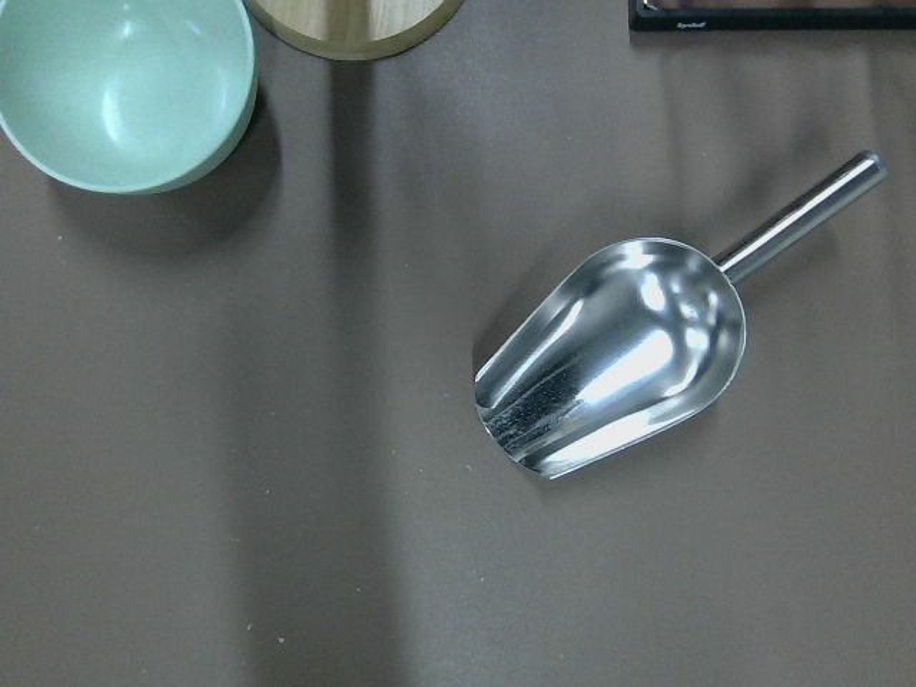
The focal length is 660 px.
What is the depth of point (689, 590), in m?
0.374
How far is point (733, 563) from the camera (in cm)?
37.4
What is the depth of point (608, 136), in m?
0.386
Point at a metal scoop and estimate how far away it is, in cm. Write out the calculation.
Position in the image: (634, 344)
Edges: (654, 237), (728, 384)
Apparent size = sqrt((728 - 654)^2 + (384 - 237)^2) = 165 px
True size: about 8.5 cm
Depth = focal length * true size / apparent size = 660 * 8.5 / 165 = 34.0 cm
